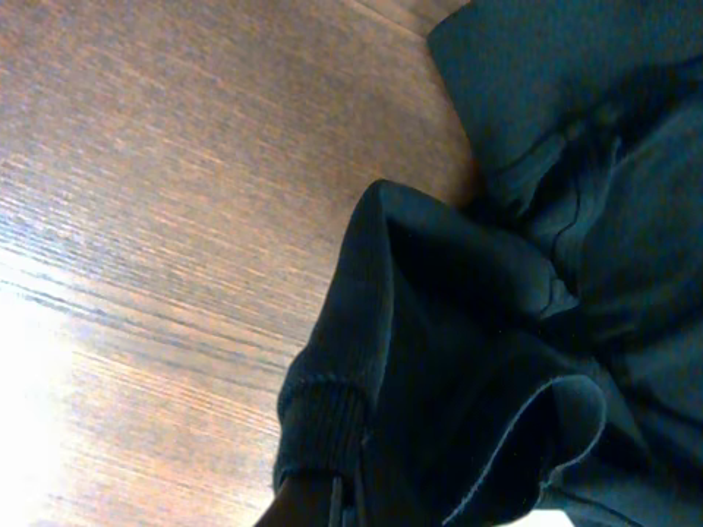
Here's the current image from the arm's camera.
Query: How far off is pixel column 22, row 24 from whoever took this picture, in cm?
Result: 17.9 centimeters
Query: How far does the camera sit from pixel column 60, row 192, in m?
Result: 0.196 meters
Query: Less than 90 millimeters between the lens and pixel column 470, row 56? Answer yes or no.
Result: no
